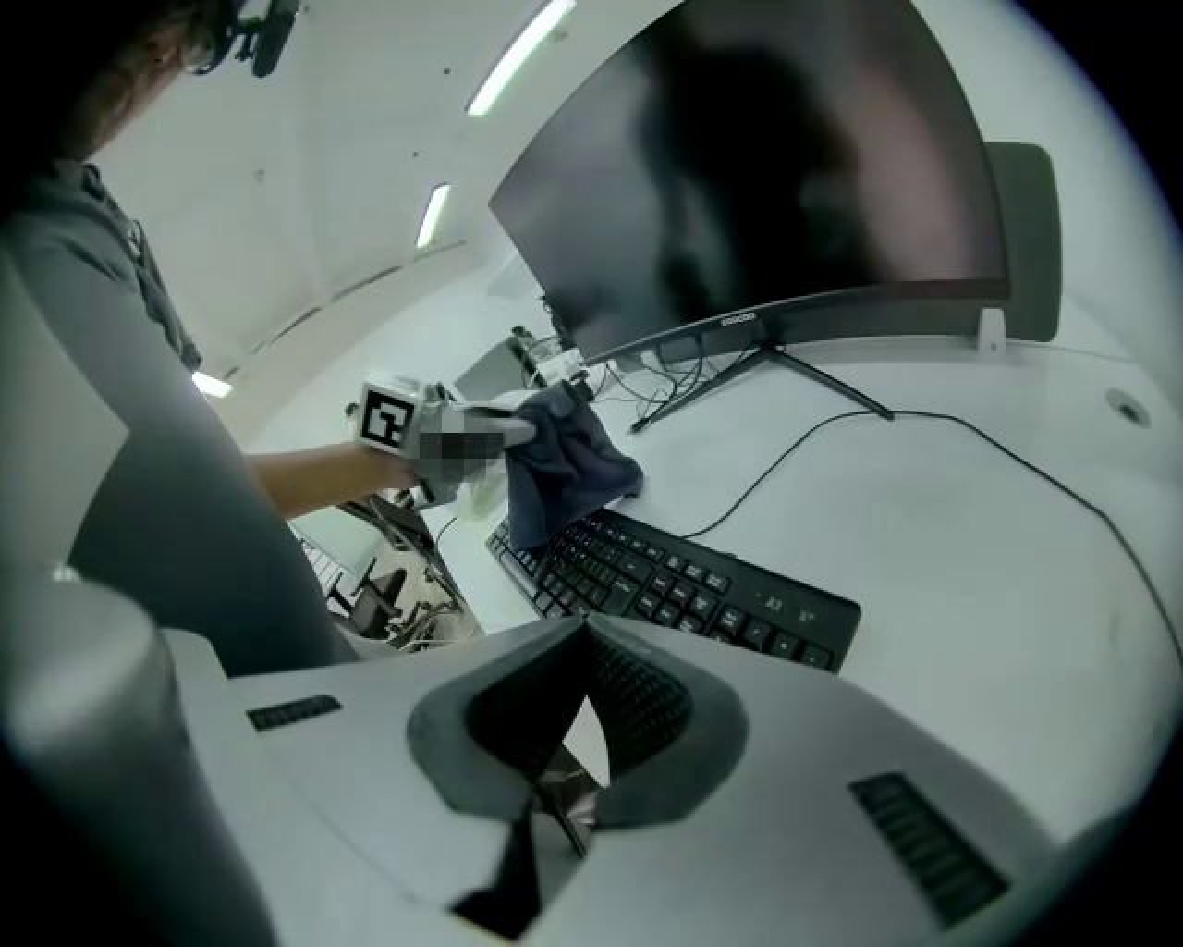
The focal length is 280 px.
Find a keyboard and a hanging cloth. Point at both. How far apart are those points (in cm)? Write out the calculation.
Keyboard: at (684, 583), depth: about 20.1 cm
Hanging cloth: at (564, 467), depth: about 31.7 cm
Gap across the image: about 13.8 cm
Depth gap = 31.7 - 20.1 = 11.6 cm
Straight-line distance = sqrt(gap across the image^2 + depth gap^2) = sqrt(13.8^2 + 11.6^2) = 18.0 cm
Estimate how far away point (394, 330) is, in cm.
327.6
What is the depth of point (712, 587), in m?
0.187
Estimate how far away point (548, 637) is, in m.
0.086
